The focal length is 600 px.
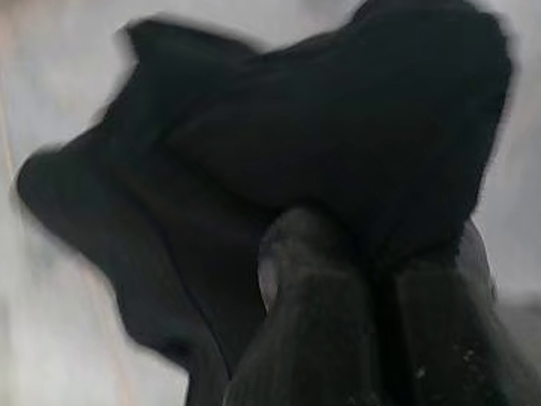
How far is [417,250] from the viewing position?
78 mm

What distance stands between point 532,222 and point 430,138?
0.58 meters

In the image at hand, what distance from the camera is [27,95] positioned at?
64.5 cm

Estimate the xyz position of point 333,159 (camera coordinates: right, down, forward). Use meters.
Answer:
(0.010, -0.007, 0.093)

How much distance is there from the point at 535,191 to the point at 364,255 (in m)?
0.59

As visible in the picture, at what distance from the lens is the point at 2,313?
24.97 inches

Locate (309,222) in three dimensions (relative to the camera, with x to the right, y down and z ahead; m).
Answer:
(0.005, 0.003, 0.083)

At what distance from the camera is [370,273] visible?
0.08m

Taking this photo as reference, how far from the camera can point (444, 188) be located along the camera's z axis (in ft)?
0.26

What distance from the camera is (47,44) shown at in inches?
25.45

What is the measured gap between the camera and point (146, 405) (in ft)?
1.99

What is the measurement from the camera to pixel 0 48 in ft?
2.12

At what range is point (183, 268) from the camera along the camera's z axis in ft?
0.43

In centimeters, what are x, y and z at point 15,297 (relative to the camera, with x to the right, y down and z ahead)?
(-26.3, 9.9, 63.4)

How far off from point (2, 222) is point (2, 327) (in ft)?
0.36

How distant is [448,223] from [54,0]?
0.66m
